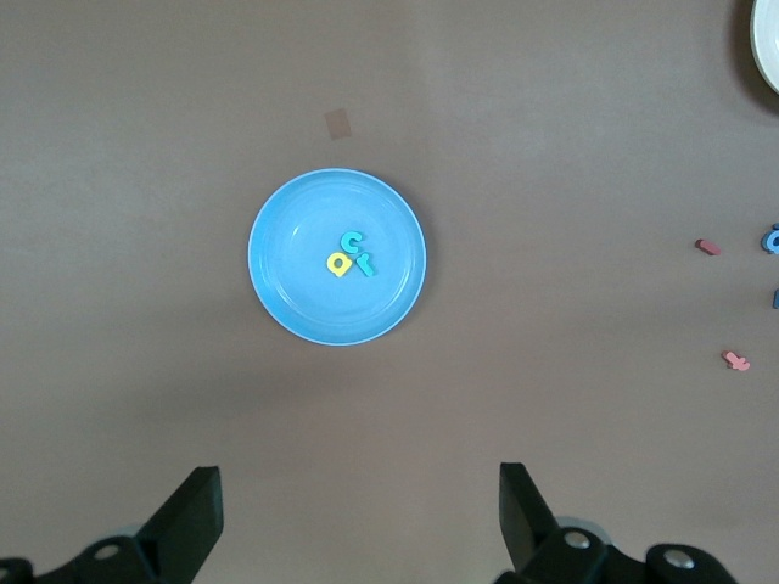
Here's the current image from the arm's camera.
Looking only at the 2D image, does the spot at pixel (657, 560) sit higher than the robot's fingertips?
no
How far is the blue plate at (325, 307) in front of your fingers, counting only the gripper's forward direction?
39.3 cm
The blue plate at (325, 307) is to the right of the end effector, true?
no
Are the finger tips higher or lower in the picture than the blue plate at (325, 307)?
lower
